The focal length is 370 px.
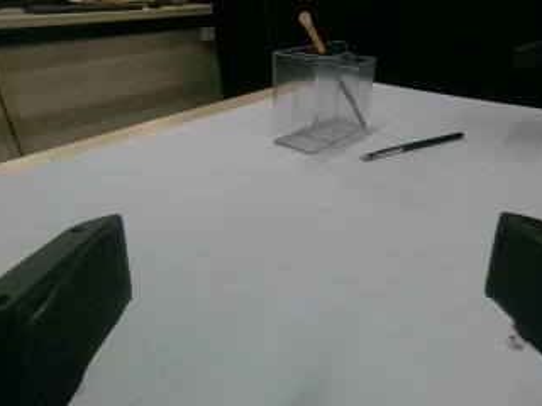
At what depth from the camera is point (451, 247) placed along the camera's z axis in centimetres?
26.6

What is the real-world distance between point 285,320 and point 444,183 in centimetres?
22.8

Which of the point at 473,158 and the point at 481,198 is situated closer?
the point at 481,198

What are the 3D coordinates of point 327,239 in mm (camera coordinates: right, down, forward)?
(42, 27, 274)

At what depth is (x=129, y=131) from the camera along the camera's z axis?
0.520 metres

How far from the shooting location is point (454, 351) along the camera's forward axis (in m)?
0.191

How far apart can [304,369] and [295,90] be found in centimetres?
28.8

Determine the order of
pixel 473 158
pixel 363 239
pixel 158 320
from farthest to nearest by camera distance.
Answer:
pixel 473 158, pixel 363 239, pixel 158 320

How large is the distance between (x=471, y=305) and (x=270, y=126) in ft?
1.072

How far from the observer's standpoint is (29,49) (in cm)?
126.4

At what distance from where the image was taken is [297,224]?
291 millimetres

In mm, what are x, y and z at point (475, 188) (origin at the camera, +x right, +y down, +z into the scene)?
(190, -13, 342)

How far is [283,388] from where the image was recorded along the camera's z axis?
0.566 feet

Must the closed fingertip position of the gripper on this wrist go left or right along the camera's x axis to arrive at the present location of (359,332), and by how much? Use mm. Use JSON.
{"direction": "right", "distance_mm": 39}

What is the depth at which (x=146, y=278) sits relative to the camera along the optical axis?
23.6cm

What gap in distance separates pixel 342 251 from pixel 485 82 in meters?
0.811

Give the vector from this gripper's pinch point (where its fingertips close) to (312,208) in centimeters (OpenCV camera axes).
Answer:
(2.5, -0.3, 19.6)

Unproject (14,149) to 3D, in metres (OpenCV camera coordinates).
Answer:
(-0.935, -0.194, 1.330)

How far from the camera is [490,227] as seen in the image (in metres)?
0.289

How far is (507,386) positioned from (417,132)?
34.9 centimetres

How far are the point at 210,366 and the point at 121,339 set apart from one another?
0.173 feet

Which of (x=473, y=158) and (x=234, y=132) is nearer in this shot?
(x=473, y=158)

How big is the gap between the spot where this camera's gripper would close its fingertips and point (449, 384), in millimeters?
126

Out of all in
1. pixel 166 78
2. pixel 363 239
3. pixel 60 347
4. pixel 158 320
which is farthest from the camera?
pixel 166 78

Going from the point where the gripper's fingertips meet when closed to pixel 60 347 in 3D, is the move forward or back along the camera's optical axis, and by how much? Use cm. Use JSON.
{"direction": "back", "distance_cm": 4.8}

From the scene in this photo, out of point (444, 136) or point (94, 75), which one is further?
point (94, 75)

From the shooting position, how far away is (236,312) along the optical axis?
21.3 cm
